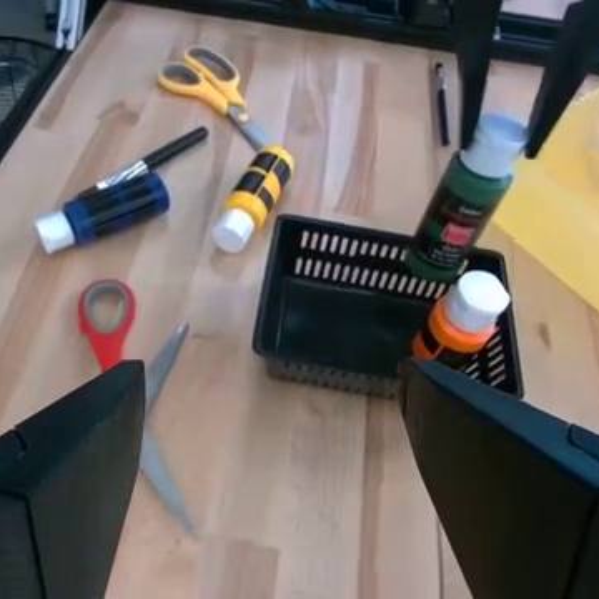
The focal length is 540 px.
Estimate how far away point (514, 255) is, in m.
0.433
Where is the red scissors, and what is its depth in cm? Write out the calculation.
Position in the image: (107, 333)
Edges: (80, 325), (130, 325)
Size in the image = 130 - 80 = 50 px
Real size ≈ 3.3 cm
Depth = focal length × real size / size in the image = 540 × 3.3 / 50 = 35.6 cm
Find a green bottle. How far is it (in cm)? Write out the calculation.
Position in the image: (480, 172)
Edges: (422, 276), (510, 118)
Size in the image = √((510 - 422)² + (276 - 118)²) = 181 px
Real size ≈ 9.8 cm
Depth = focal length × real size / size in the image = 540 × 9.8 / 181 = 29.2 cm
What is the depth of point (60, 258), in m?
0.402
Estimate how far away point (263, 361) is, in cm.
36.3
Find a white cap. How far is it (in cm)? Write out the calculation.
Position in the image: (498, 142)
Edges: (481, 174), (507, 116)
Size in the image = √((507 - 481)² + (174 - 116)²) = 64 px
Real size ≈ 3.1 cm
Depth = focal length × real size / size in the image = 540 × 3.1 / 64 = 26.2 cm
